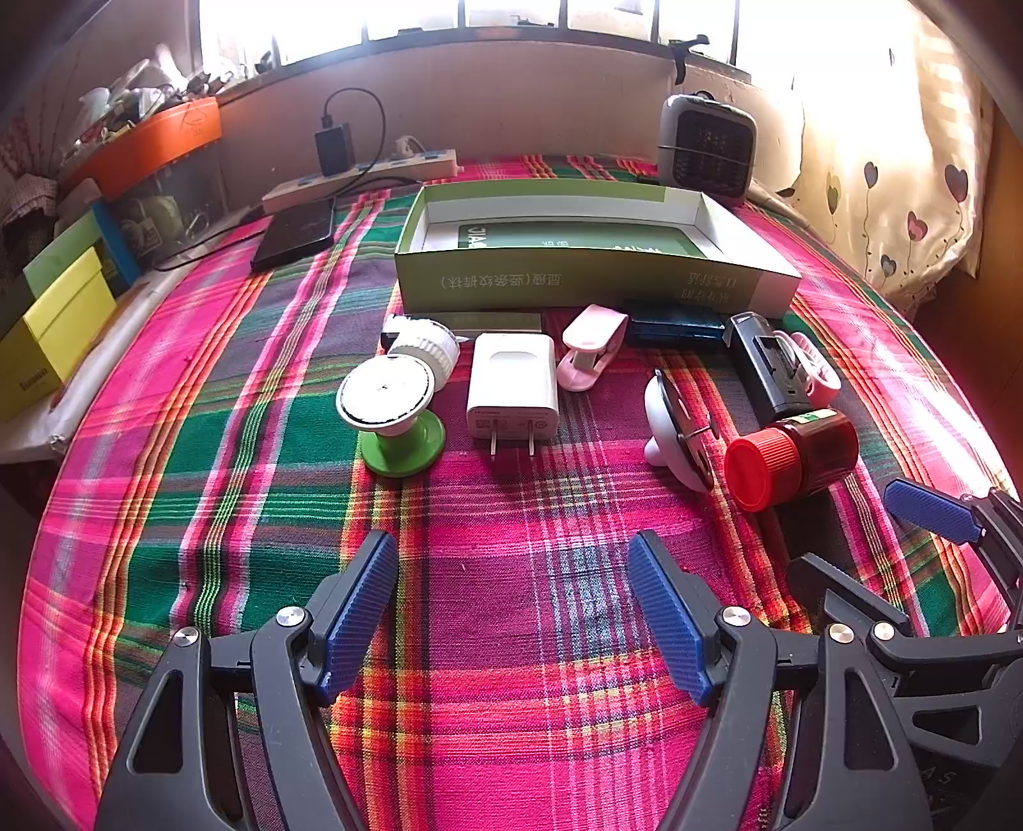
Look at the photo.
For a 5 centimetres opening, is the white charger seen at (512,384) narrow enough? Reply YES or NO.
YES.
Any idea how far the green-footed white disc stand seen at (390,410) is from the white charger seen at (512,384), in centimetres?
Around 4.6 centimetres, point to point.
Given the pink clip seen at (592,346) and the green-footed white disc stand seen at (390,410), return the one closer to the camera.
The green-footed white disc stand is nearer.
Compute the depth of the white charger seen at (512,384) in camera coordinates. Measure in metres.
Roughly 0.142 metres.
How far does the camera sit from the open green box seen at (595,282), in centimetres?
That's 18.9 centimetres.
